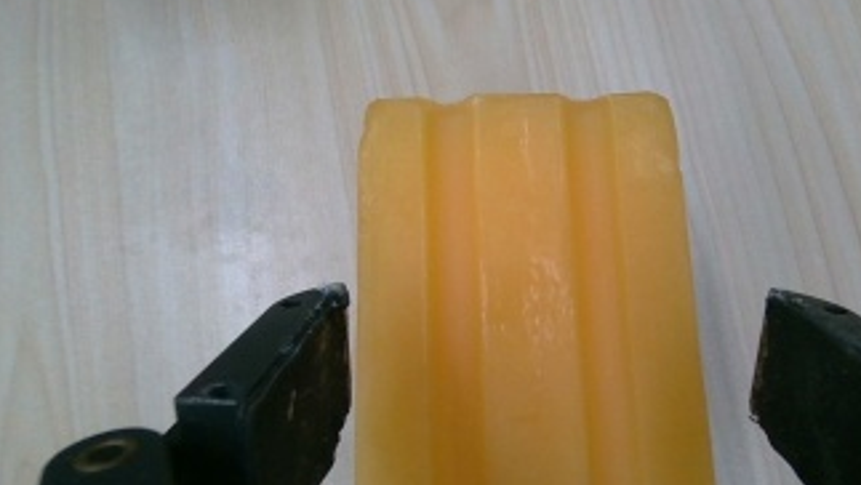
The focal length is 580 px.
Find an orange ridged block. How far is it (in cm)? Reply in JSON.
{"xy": [537, 475], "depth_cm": 11.3}
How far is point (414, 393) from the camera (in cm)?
11.7
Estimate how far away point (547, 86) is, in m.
0.227
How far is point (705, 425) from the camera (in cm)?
11.7
